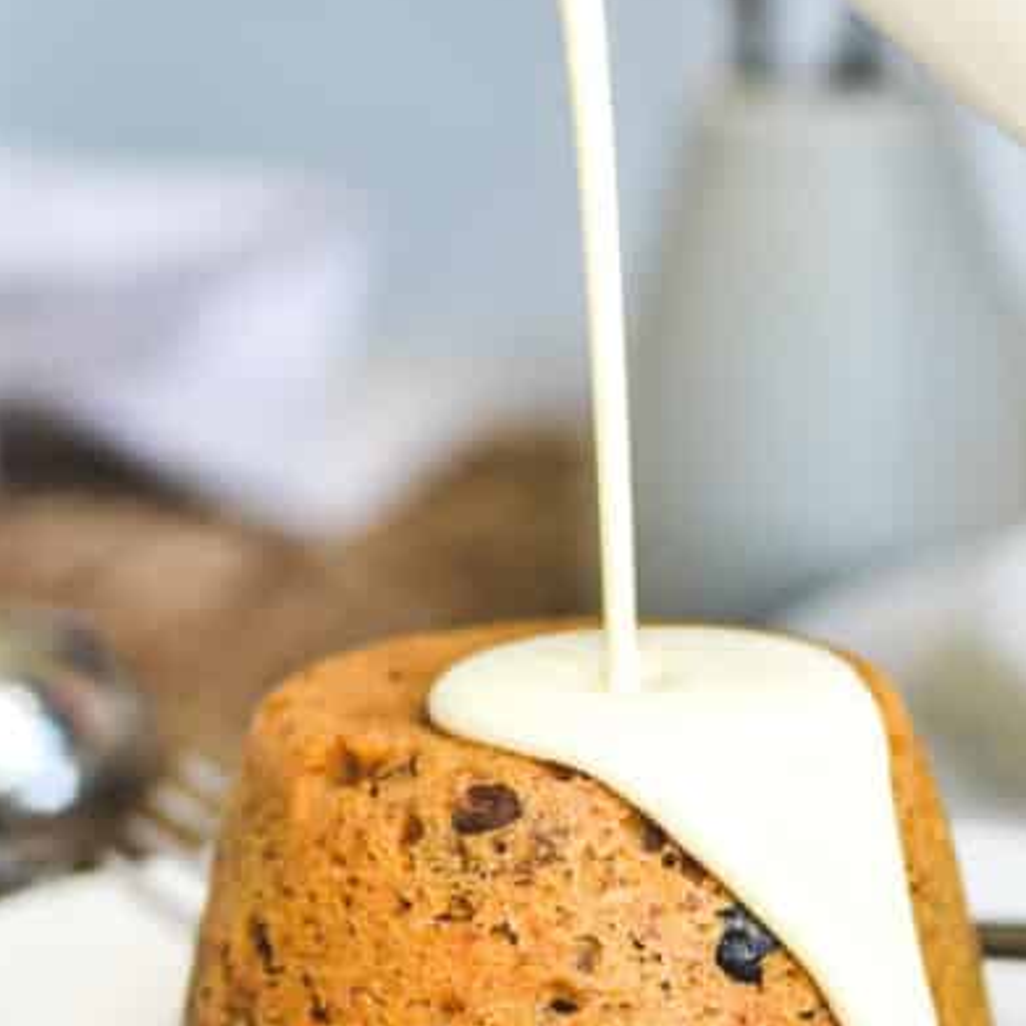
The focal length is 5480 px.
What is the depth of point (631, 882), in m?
0.52
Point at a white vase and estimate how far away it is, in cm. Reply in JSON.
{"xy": [825, 355], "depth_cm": 84.6}
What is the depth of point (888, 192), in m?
0.85
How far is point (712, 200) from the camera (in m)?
0.86
